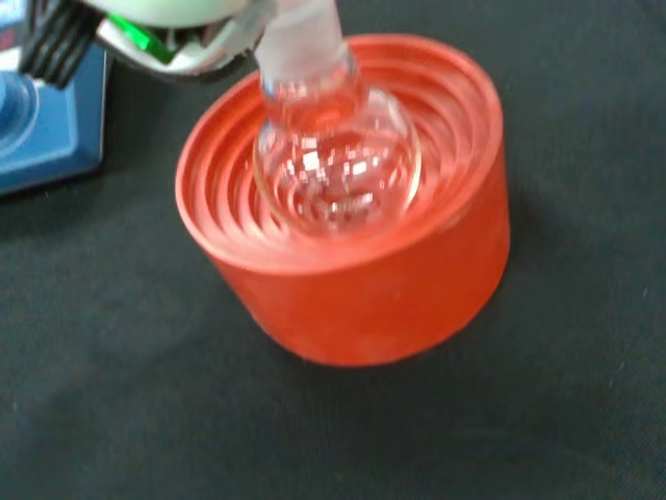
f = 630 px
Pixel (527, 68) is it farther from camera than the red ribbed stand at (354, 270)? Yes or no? Yes
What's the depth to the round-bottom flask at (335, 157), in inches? 6.8 inches
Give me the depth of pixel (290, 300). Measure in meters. 0.164 meters
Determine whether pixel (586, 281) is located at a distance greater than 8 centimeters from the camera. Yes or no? Yes
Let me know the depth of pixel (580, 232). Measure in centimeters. 19.8 centimeters
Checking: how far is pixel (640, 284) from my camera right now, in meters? 0.183 meters
